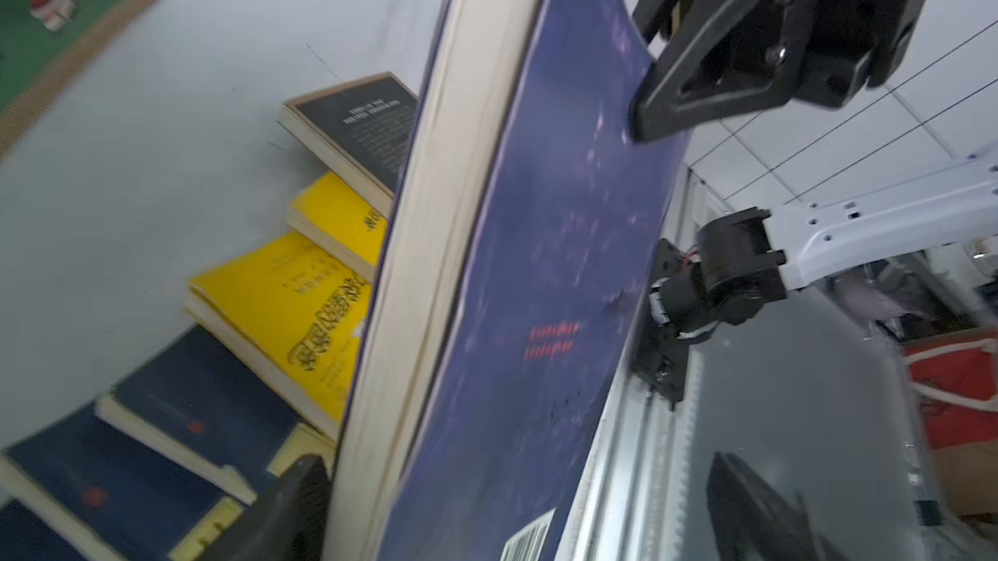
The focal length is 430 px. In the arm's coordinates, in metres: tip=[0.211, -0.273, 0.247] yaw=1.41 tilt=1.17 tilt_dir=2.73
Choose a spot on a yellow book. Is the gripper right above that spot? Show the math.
Yellow book: at (283, 302)
Where the gripper would land: (474, 485)
Error right in the picture ≈ -0.057 m
Error up in the picture ≈ 0.109 m
Picture right, in the arm's axes = (cos(yaw), sin(yaw)) = (cos(1.41), sin(1.41)) = (0.160, 0.987)
Picture up, in the arm's axes = (-sin(yaw), cos(yaw)) = (-0.987, 0.160)
Move = error right × picture right + error up × picture up = -0.057 × (0.160, 0.987) + 0.109 × (-0.987, 0.160) = (-0.117, -0.039) m
Target = tip + move = (0.211, -0.273) + (-0.117, -0.039) = (0.094, -0.312) m
Length of the move = √((-0.117)² + (-0.039)²) = 0.123 m
Lined up (within 0.02 m)? 0.123 ≥ 0.02, so no
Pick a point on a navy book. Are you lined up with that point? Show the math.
Navy book: at (194, 406)
Where the gripper would land: (474, 485)
Error right in the picture ≈ -0.082 m
Error up in the picture ≈ 0.047 m
Picture right, in the arm's axes = (cos(yaw), sin(yaw)) = (cos(1.41), sin(1.41)) = (0.160, 0.987)
Picture up, in the arm's axes = (-sin(yaw), cos(yaw)) = (-0.987, 0.160)
Move = error right × picture right + error up × picture up = -0.082 × (0.160, 0.987) + 0.047 × (-0.987, 0.160) = (-0.060, -0.073) m
Target = tip + move = (0.211, -0.273) + (-0.060, -0.073) = (0.151, -0.346) m
Length of the move = √((-0.060)² + (-0.073)²) = 0.094 m
Lined up (within 0.02 m)? 0.094 ≥ 0.02, so no
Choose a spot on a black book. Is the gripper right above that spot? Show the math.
Black book: at (351, 122)
Where the gripper would land: (474, 485)
Error right in the picture ≈ -0.049 m
Error up in the picture ≈ 0.268 m
Picture right, in the arm's axes = (cos(yaw), sin(yaw)) = (cos(1.41), sin(1.41)) = (0.160, 0.987)
Picture up, in the arm's axes = (-sin(yaw), cos(yaw)) = (-0.987, 0.160)
Move = error right × picture right + error up × picture up = -0.049 × (0.160, 0.987) + 0.268 × (-0.987, 0.160) = (-0.272, -0.005) m
Target = tip + move = (0.211, -0.273) + (-0.272, -0.005) = (-0.061, -0.278) m
Length of the move = √((-0.272)² + (-0.005)²) = 0.272 m
Lined up (within 0.02 m)? 0.272 ≥ 0.02, so no
